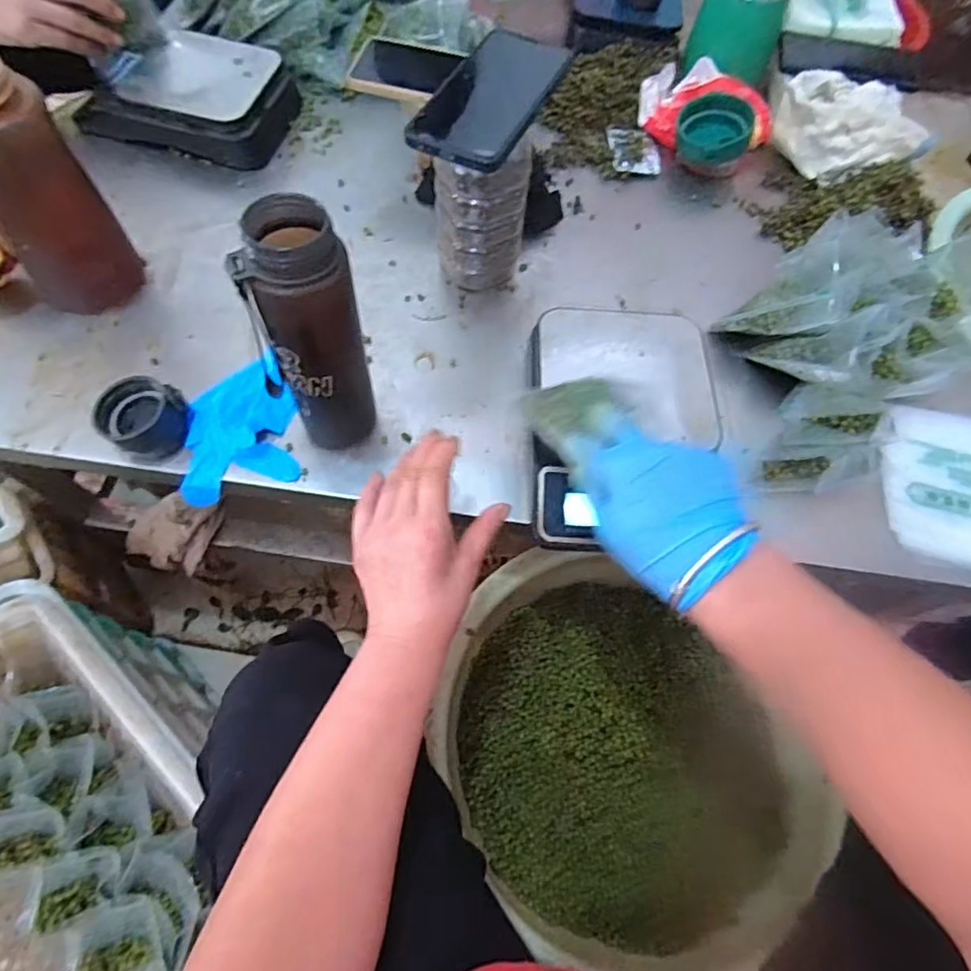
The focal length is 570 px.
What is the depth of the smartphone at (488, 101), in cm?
44.0
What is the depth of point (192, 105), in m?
0.62
